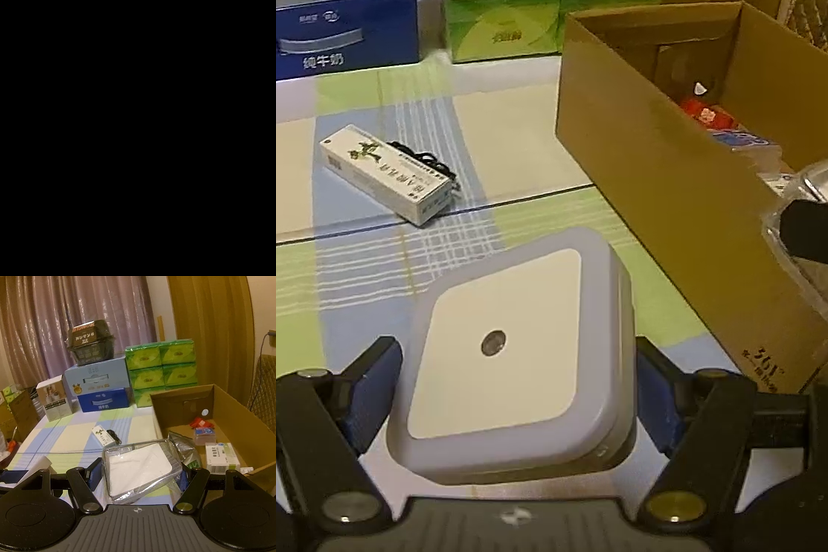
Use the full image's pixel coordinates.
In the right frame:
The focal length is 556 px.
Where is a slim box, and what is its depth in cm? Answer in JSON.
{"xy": [386, 179], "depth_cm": 43.6}
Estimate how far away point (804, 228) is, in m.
0.16
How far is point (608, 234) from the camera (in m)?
0.44
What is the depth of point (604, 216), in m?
0.46
